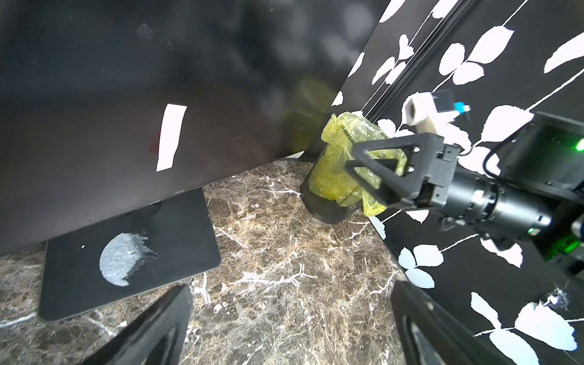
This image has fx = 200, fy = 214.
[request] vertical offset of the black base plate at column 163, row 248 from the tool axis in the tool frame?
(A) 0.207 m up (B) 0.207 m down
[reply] (B) 0.207 m down
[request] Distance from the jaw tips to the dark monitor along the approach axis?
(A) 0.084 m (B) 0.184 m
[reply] (B) 0.184 m
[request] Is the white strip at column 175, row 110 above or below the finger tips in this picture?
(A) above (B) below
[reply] (A) above
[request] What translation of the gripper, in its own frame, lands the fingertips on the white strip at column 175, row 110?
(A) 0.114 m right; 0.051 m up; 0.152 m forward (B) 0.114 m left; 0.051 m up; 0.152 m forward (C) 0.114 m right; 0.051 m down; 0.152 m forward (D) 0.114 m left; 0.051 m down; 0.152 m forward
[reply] (B) 0.114 m left; 0.051 m up; 0.152 m forward
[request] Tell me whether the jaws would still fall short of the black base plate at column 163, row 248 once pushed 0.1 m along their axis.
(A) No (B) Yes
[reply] (B) Yes
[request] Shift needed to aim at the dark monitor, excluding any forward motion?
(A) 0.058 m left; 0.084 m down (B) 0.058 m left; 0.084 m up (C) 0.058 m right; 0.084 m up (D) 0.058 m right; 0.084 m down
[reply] (B) 0.058 m left; 0.084 m up
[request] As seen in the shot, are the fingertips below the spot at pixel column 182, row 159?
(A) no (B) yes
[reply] (B) yes
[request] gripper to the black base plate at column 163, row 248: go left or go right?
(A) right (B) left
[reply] (B) left
